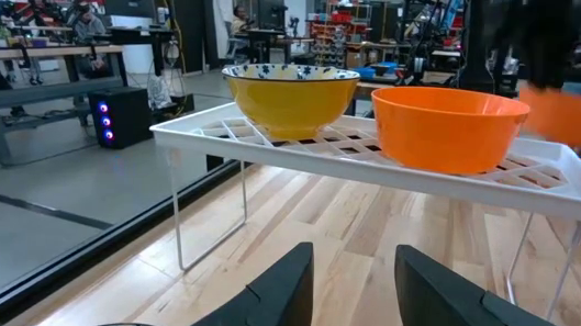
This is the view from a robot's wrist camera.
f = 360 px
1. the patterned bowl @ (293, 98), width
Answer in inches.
3.8in
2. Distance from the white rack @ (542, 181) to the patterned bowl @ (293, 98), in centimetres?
19.7cm
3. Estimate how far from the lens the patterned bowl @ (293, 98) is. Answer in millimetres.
278mm
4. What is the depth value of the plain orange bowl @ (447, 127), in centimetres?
23.4cm
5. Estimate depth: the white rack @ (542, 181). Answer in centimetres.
26.2cm
